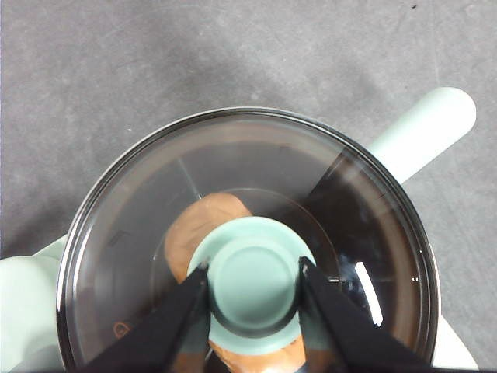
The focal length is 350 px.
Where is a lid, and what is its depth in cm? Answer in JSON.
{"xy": [220, 169], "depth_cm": 19.1}
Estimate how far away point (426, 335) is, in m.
0.146
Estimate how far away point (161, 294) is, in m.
0.173
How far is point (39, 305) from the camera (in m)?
0.199
